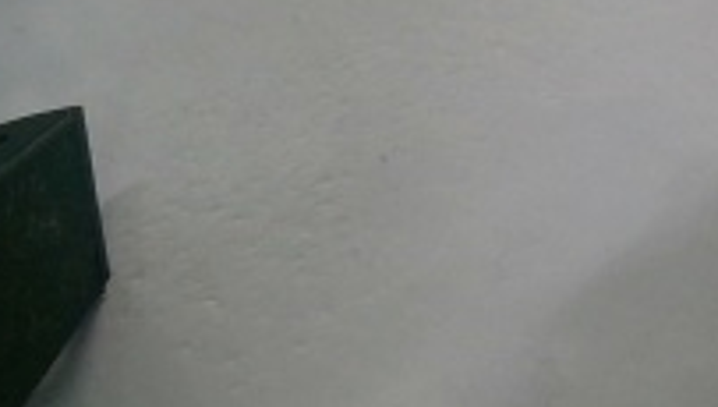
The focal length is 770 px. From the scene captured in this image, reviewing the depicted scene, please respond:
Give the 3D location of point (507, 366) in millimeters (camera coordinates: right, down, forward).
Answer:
(18, 19, 92)

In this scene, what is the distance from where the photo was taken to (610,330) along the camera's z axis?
0.306 ft

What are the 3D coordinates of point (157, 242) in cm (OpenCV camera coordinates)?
(-2.5, 0.5, 9.9)

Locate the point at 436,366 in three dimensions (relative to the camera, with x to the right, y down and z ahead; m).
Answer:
(0.010, 0.019, 0.092)

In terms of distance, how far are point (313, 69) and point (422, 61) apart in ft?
0.051

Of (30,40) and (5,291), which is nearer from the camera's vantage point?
(5,291)

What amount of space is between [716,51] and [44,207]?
91mm

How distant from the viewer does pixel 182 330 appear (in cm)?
9.5

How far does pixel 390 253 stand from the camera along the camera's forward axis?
98 millimetres

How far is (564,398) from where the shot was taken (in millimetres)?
91

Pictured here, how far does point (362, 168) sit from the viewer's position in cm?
10.2

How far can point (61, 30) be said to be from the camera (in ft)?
0.365

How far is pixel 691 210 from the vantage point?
0.324 ft

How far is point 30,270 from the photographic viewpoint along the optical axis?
7.2 cm

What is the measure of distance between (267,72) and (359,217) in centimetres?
2.5

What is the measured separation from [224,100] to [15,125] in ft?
0.099

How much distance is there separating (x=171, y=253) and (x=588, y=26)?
0.218 ft

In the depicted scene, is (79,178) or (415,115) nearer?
(79,178)

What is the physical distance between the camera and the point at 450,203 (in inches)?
3.94

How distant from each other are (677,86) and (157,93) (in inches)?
2.87
